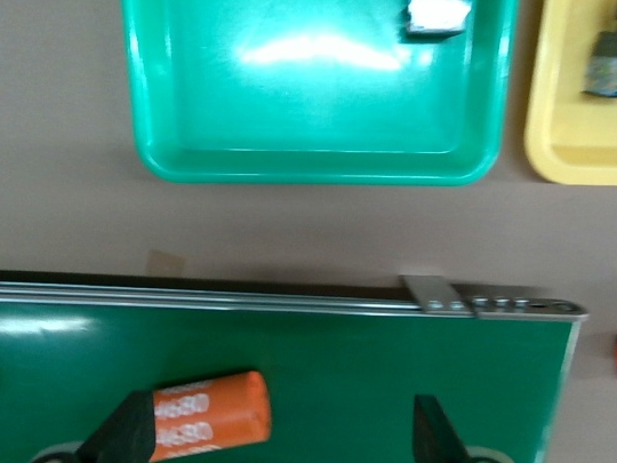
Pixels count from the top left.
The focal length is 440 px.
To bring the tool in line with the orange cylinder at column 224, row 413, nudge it left.
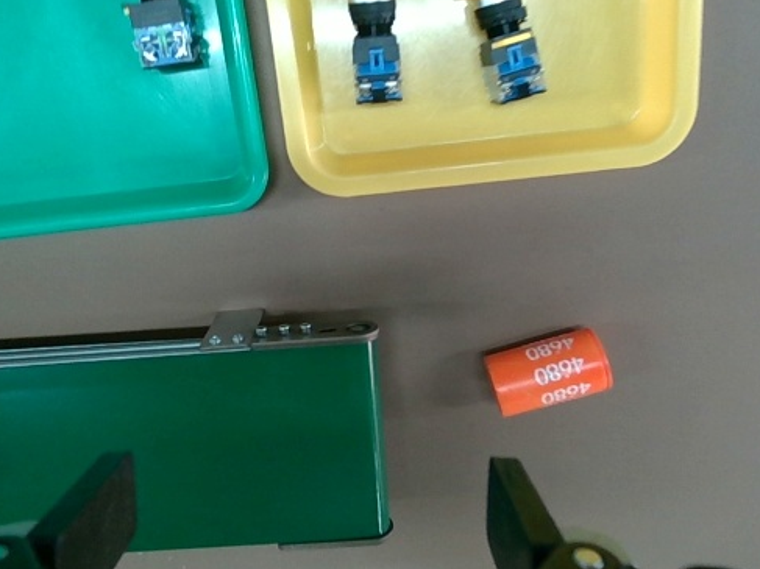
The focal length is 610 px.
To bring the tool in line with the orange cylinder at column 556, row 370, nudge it right.
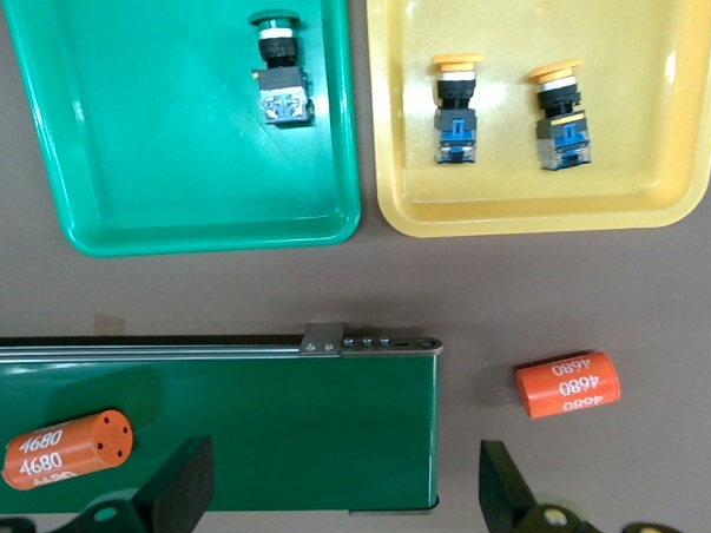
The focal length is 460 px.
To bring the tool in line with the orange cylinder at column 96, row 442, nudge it left.
